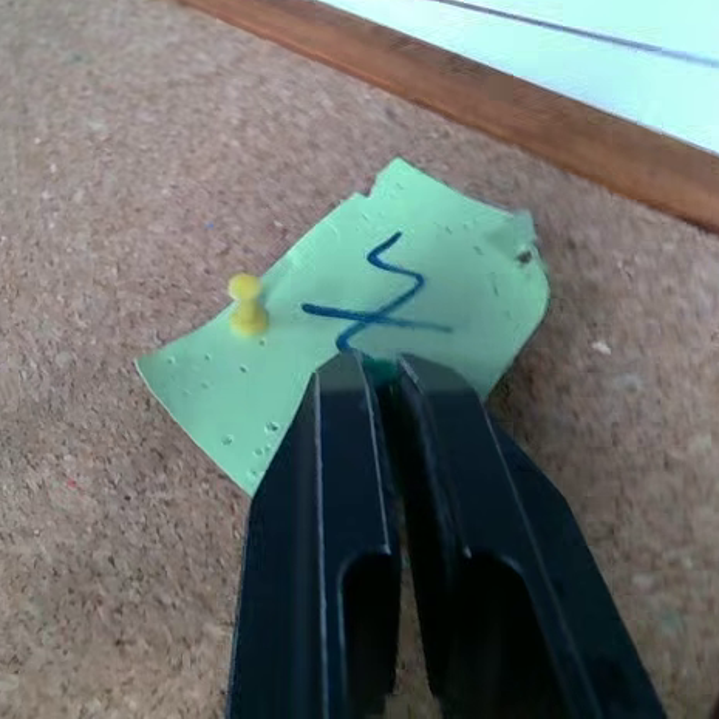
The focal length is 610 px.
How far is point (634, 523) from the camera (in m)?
0.095
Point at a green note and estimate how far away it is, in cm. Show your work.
Location: (439, 294)
Opposite edges: (211, 456), (524, 212)
Size in pixels = sqrt((524 - 211)^2 + (456 - 212)^2) = 397 px
True size: about 8.0 cm
Depth = focal length * true size / size in pixels = 610 * 8.0 / 397 = 12.3 cm
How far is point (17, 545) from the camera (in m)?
0.107
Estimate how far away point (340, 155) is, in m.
0.141
